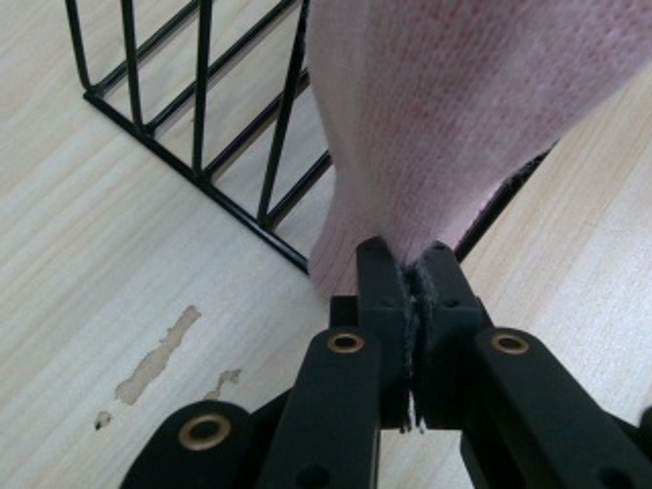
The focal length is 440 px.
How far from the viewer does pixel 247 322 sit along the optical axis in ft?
0.534

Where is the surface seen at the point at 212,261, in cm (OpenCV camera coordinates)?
(-4.2, 0.7, 17.0)

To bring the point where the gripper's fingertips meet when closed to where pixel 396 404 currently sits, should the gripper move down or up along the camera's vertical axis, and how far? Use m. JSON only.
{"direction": "down", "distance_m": 0.021}

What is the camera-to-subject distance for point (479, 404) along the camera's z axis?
2.70 inches

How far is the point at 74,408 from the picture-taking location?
157 millimetres

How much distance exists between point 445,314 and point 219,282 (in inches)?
4.32

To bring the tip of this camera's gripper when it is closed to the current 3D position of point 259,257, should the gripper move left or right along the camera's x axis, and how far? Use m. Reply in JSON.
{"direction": "left", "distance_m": 0.043}

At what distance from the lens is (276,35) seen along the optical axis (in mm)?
201

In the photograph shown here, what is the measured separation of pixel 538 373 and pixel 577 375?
111 mm

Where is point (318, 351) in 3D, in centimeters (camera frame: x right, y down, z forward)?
(-0.1, 1.7, 6.9)

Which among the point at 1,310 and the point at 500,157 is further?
the point at 1,310

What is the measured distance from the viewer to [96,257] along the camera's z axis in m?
0.173

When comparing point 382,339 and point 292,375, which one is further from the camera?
point 292,375

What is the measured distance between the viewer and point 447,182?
0.087 m

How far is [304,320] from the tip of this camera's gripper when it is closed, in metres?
0.060

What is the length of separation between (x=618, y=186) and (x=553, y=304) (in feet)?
0.193

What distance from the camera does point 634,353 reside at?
152mm

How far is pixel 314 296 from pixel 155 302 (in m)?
0.058

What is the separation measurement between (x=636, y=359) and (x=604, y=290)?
2.7cm

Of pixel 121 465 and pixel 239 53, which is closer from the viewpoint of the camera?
pixel 121 465

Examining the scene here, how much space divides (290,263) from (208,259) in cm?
3.1

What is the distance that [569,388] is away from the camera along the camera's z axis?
0.191ft

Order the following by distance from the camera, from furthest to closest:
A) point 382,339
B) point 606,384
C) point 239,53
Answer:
1. point 239,53
2. point 606,384
3. point 382,339

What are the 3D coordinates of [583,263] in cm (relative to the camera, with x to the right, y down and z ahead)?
(9.9, 0.7, 16.3)

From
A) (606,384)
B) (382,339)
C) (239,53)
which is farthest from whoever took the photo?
(239,53)

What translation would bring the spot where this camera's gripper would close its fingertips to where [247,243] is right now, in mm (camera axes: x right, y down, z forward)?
(-48, -8, 59)

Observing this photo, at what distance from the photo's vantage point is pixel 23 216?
0.180m
